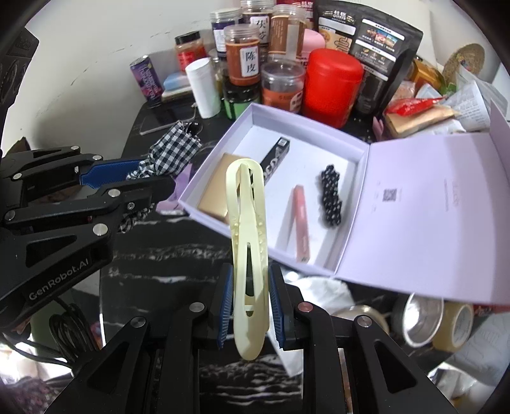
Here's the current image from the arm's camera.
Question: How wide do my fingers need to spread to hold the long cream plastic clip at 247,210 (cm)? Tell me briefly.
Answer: 2.0 centimetres or so.

